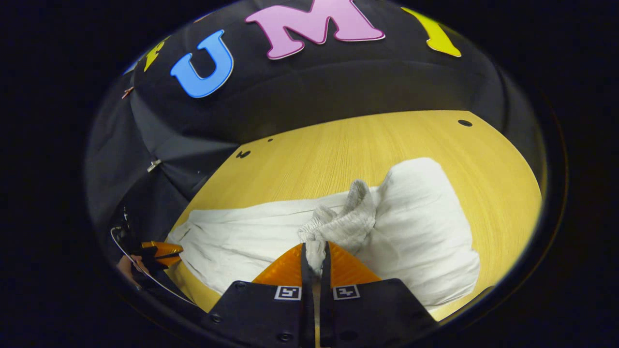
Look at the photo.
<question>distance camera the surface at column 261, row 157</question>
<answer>0.543 m</answer>
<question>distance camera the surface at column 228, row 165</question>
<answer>0.634 m</answer>
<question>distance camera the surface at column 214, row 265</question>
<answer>0.197 m</answer>
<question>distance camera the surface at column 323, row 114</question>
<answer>0.556 m</answer>
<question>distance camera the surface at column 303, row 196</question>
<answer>0.317 m</answer>
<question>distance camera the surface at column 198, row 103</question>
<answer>0.490 m</answer>
